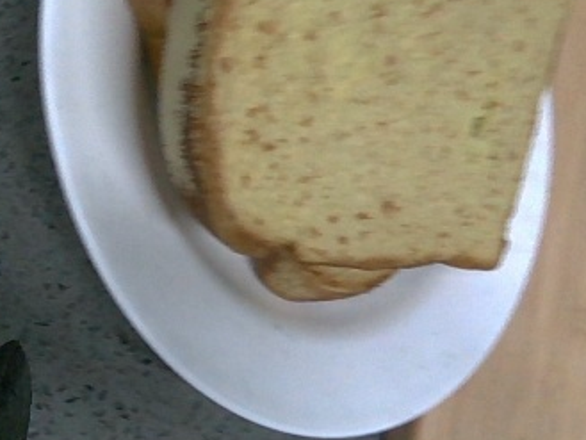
How far away from the viewer does the surface at <120, 143> sit? I need it in inches.
About 6.6 in.

How far away from the viewer does the surface at <496, 77> sit? I need it in inches.
About 8.1 in.

How far away from the viewer does the surface at <205, 415> sit? I need it in inches.
About 8.2 in.

